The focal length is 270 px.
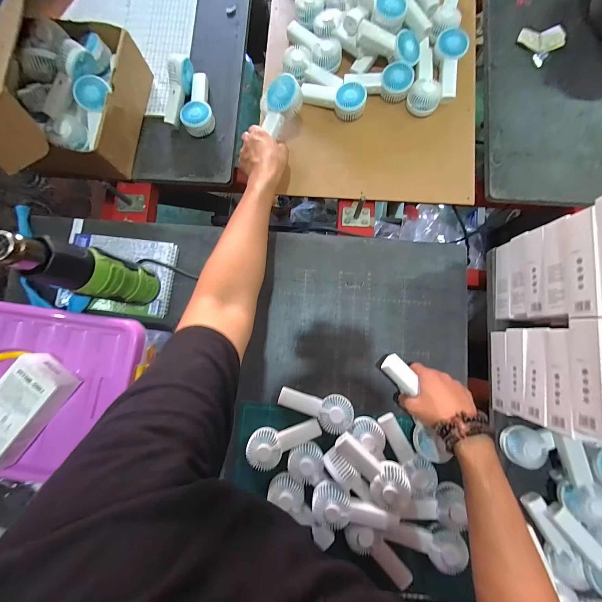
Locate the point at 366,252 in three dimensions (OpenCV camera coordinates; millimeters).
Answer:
(135, -100, 562)

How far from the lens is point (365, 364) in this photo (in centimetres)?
53.6

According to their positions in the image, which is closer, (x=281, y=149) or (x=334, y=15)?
(x=281, y=149)

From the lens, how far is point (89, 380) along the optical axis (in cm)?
40.5

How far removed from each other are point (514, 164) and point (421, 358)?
0.466m

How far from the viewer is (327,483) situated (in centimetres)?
47.5

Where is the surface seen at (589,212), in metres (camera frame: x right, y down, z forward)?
(0.379, -0.116, 0.359)

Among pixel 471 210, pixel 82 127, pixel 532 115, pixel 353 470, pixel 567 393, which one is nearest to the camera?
pixel 567 393

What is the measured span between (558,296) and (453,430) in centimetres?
24.9

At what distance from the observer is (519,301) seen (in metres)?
0.479

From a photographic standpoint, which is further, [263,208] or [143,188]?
[143,188]

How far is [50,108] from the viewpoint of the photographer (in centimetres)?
50.7

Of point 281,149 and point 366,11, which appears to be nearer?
point 281,149

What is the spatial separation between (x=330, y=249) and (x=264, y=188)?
191mm

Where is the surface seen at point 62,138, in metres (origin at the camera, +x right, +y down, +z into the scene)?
(-0.438, -0.299, 0.501)

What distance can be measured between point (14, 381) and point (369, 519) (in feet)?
1.822

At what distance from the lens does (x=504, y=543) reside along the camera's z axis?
1.035ft

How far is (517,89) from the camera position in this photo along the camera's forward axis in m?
0.600

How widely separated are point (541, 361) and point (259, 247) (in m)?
0.461

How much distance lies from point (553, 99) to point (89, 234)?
1.052m

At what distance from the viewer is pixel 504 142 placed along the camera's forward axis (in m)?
0.586

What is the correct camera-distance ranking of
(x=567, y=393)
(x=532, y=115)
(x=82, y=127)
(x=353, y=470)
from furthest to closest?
(x=532, y=115)
(x=82, y=127)
(x=353, y=470)
(x=567, y=393)

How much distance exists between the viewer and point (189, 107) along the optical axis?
56.7 cm
